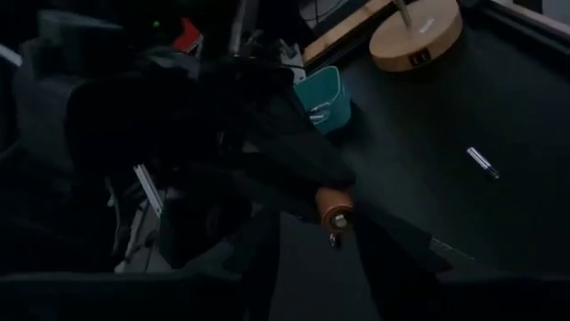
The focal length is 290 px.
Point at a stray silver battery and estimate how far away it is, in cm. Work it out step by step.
Pixel: (476, 155)
Edges: (469, 147), (497, 179)
Apparent span = √((497 - 469)² + (179 - 147)²) = 43 px
Physical span ≈ 4.2 cm
Depth = focal length · physical span / apparent span = 290 · 4.2 / 43 = 28.3 cm
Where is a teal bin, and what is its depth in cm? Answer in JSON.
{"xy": [321, 92], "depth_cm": 51.6}
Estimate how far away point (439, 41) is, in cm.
41.3
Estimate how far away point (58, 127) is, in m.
0.112
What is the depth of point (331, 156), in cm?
12.6
